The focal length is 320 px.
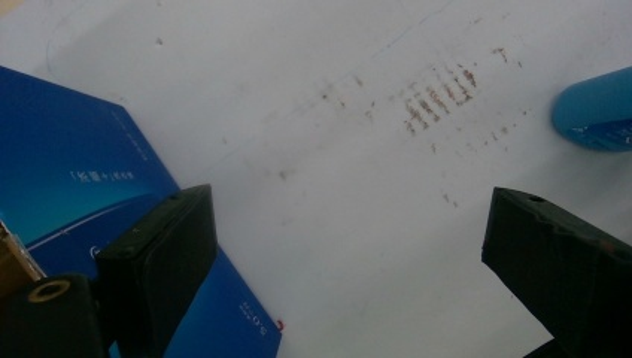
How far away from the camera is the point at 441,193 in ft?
0.924

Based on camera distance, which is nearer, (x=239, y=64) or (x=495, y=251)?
(x=495, y=251)

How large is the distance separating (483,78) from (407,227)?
144mm

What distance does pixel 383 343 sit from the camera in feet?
0.954

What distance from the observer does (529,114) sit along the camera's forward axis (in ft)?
0.910

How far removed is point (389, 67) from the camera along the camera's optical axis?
0.275m

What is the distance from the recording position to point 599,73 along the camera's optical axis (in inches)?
10.82

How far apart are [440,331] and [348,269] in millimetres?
102

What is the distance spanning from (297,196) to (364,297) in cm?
10.9

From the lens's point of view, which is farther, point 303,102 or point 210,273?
point 303,102

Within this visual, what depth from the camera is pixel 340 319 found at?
0.290m

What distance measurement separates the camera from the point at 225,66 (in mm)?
277

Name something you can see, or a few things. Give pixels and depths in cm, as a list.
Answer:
- bottle (595, 112): 23.0 cm

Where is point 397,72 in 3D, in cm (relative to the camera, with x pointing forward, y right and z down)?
(27.6, 6.9, -9.1)

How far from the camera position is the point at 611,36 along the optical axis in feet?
0.895

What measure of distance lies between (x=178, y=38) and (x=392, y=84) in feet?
0.618

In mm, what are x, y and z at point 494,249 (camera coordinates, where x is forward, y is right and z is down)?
(93, 51, 20)

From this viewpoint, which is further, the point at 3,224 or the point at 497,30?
the point at 497,30
